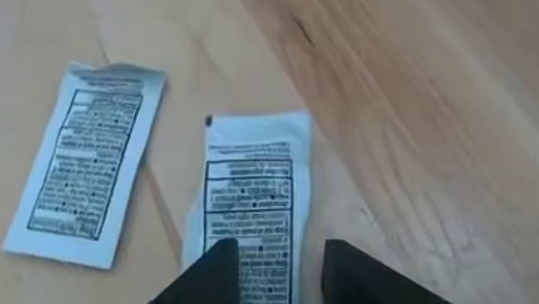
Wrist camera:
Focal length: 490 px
the small white packet at (71, 215) estimated length: 0.042 m
